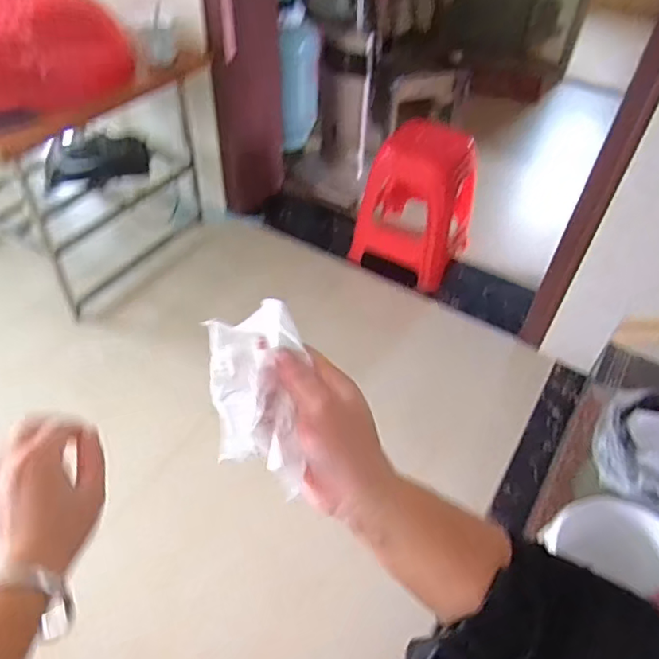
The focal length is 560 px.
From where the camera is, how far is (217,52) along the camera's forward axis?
2021 mm

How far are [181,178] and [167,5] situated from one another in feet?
1.978

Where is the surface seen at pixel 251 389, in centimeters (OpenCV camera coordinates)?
(-4.8, 3.7, 34.8)

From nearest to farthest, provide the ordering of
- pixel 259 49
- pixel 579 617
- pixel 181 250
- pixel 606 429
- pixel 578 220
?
pixel 579 617
pixel 606 429
pixel 578 220
pixel 259 49
pixel 181 250

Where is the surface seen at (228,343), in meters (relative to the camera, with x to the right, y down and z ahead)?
(-0.067, 0.009, 0.370)

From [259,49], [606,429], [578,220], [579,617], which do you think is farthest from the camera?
[259,49]

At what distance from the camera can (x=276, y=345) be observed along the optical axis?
37.4cm

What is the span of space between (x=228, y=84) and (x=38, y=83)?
0.657 metres

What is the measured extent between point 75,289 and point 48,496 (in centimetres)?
198.3

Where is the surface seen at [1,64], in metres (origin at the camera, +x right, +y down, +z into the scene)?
(-0.994, -0.805, 1.694)

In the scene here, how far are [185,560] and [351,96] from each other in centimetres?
190.6

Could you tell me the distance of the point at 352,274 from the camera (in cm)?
224.3

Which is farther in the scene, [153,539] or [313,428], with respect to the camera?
[153,539]

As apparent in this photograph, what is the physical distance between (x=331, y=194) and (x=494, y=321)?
101.3 cm

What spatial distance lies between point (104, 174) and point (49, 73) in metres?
0.455

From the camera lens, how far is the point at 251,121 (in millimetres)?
2242

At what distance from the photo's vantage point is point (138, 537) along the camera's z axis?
131.0cm

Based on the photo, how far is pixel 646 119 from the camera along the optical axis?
4.372 ft

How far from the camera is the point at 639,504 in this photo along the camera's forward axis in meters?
1.085

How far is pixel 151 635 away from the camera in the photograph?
1213mm

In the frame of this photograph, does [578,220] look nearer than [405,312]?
Yes

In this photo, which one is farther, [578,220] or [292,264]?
[292,264]

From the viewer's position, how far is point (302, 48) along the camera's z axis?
2642 millimetres
